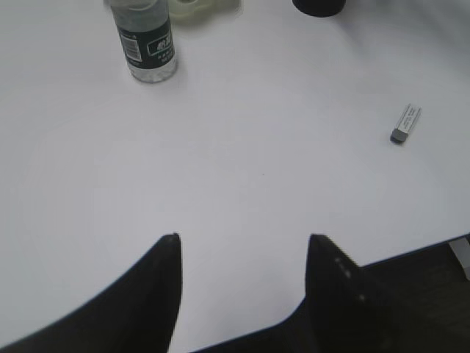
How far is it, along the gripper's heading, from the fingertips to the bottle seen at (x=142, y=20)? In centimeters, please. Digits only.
29.1
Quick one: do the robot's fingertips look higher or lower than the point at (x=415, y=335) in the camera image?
higher
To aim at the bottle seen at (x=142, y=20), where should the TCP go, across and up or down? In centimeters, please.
left by 9.7; up by 7.7
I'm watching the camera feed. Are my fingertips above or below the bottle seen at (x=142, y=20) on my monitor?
below
